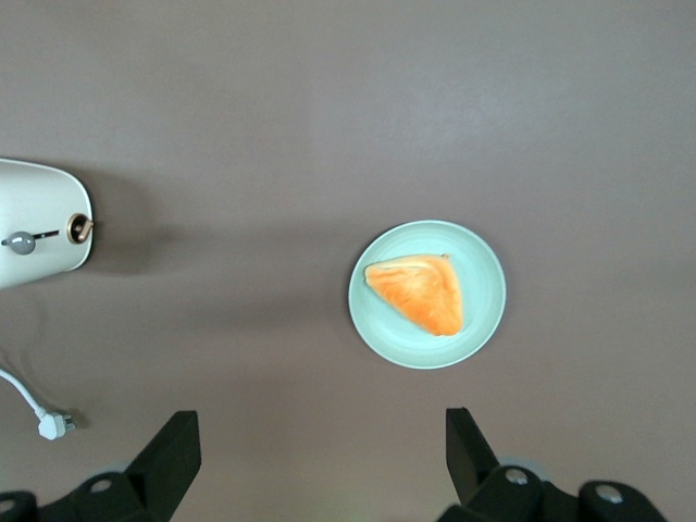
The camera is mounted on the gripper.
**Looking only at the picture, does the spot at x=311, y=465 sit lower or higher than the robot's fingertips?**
lower

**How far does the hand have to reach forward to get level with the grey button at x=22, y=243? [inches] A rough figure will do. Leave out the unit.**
11

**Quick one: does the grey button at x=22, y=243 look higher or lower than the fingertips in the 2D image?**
higher

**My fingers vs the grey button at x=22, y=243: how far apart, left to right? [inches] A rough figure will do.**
13 left

